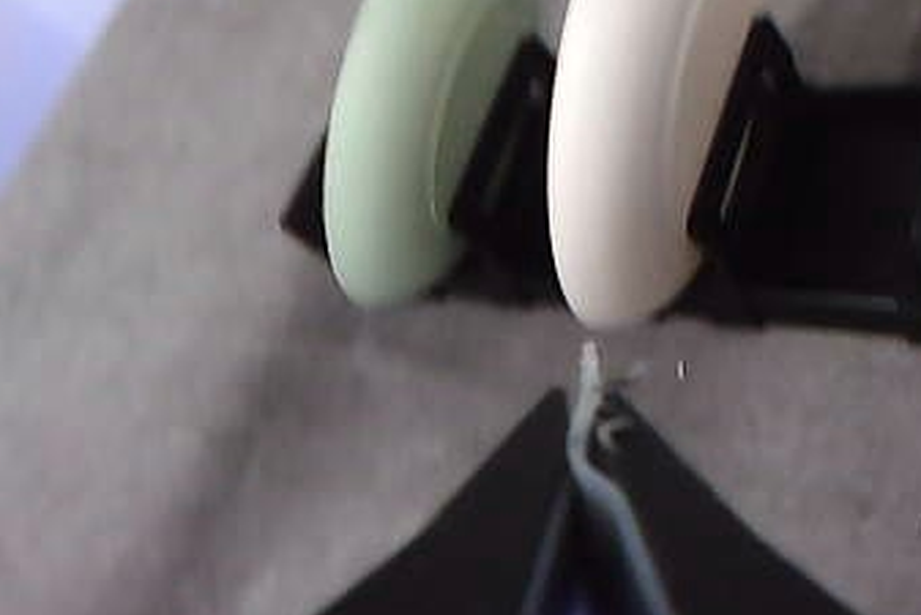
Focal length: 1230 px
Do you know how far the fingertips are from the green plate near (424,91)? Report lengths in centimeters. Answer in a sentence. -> From the fingertips, the distance to the green plate near (424,91) comes to 37.1 cm.
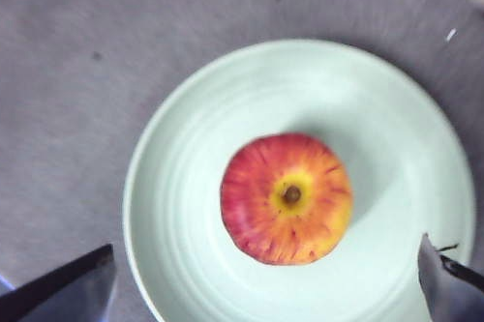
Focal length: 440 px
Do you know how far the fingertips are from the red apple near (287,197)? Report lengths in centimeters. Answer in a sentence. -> From the fingertips, the distance to the red apple near (287,197) comes to 7.5 cm.
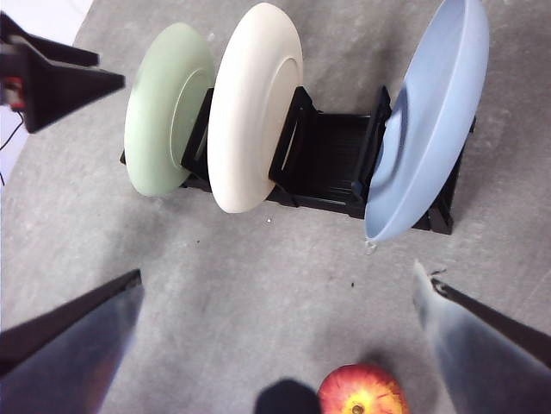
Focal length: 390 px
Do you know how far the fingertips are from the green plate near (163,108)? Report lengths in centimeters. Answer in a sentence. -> From the fingertips, the distance to the green plate near (163,108) comes to 30.5 cm.
